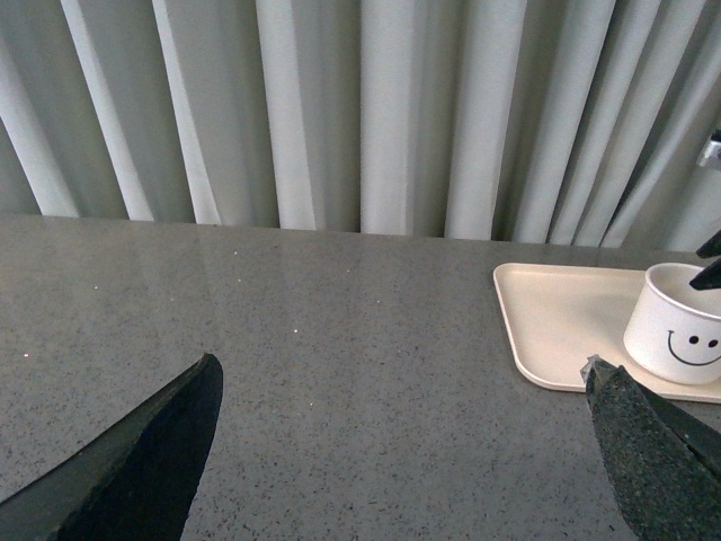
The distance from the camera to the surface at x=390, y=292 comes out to 56.0 cm.
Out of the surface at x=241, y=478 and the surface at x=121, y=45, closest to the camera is the surface at x=241, y=478.
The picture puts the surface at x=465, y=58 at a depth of 55.5 cm.
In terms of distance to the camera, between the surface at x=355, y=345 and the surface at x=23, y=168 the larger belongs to the surface at x=23, y=168.
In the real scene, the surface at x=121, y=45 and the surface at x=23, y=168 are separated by 28.6 cm, point to point.
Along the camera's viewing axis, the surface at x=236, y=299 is 54.5 cm out.
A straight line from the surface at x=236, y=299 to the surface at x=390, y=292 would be 18.9 cm long.
